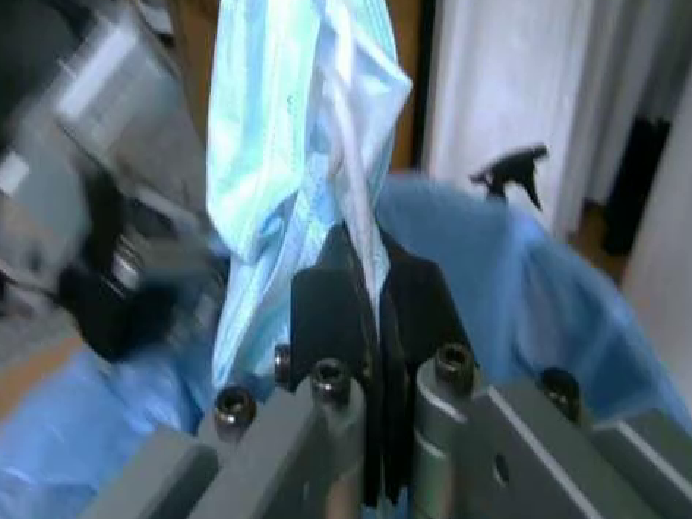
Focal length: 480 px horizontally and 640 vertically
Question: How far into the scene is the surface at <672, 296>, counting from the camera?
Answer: Seen from the camera, the surface at <672, 296> lies at a depth of 53.1 centimetres.

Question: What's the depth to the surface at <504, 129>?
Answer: From where the picture was taken, the surface at <504, 129> is about 71.8 centimetres away.

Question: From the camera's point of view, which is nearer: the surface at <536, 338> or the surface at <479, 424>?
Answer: Between the surface at <536, 338> and the surface at <479, 424>, the one more in the foreground is the surface at <479, 424>.

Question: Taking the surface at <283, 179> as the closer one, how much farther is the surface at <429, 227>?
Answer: From the camera, the surface at <429, 227> is more distant than the surface at <283, 179> by 9.2 centimetres.

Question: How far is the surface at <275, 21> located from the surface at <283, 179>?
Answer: Between the surface at <275, 21> and the surface at <283, 179>, the distance is 3.0 centimetres.

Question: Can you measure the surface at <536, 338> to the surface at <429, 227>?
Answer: The surface at <429, 227> lies at a distance from the surface at <536, 338> of about 5.7 centimetres.

